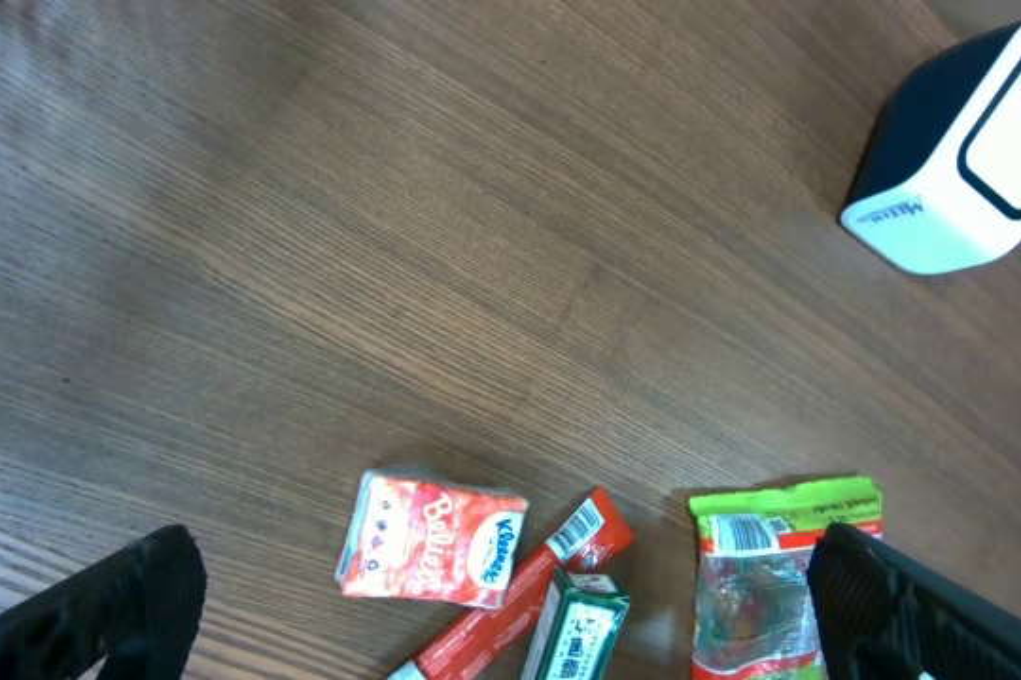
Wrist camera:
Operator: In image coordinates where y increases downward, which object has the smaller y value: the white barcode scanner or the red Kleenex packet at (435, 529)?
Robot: The white barcode scanner
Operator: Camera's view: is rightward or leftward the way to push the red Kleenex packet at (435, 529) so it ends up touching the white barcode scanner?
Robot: Rightward
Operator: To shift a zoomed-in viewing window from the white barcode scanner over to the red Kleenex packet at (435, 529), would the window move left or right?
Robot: Left
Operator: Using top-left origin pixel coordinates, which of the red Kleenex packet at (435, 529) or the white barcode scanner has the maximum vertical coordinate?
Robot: The red Kleenex packet
